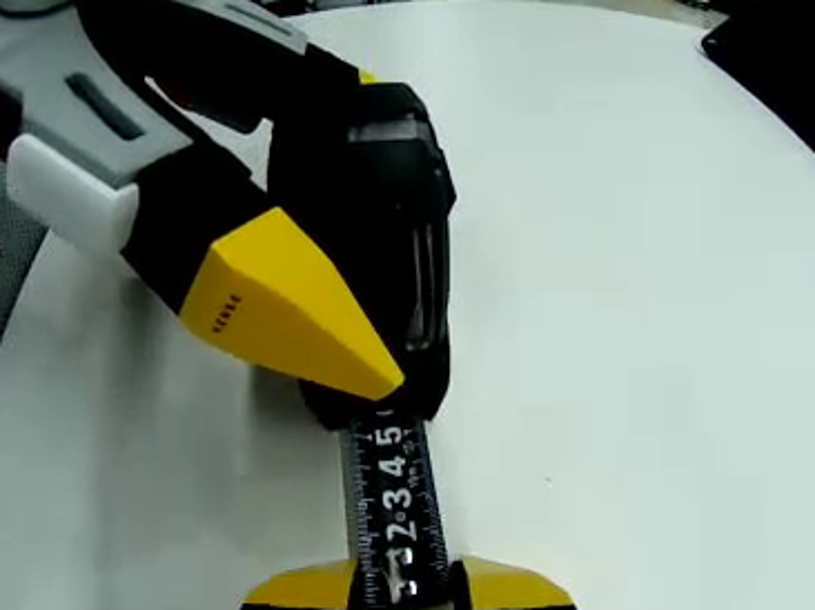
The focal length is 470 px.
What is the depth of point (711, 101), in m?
0.281
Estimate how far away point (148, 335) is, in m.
0.177
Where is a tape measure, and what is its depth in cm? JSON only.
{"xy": [393, 510], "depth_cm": 12.1}
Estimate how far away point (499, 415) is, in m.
0.151
